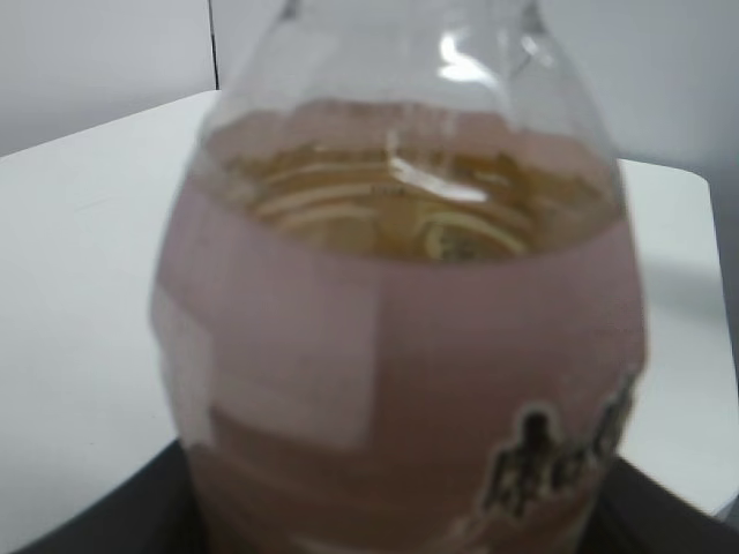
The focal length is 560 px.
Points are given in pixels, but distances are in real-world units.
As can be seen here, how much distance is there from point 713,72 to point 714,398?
0.265m

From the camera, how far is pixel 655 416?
21.7 centimetres

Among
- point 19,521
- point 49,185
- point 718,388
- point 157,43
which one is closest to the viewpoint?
point 19,521

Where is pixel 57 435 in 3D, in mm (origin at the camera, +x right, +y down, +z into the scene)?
(-115, 64, 209)

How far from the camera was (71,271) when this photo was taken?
291mm

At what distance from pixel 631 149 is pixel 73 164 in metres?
0.407

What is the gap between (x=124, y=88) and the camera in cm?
51.8

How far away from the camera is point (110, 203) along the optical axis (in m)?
0.353

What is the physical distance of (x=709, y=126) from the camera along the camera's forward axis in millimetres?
408

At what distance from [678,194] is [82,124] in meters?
0.489

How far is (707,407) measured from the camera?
0.734 feet

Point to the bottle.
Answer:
[398,335]

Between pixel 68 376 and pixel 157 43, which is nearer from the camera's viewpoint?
pixel 68 376

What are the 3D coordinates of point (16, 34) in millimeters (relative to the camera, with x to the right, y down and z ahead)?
(-278, -177, 444)

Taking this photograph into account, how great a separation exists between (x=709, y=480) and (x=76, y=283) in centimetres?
28.4

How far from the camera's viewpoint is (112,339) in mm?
255

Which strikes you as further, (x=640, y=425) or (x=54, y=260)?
(x=54, y=260)

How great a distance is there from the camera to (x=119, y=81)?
51.4 cm
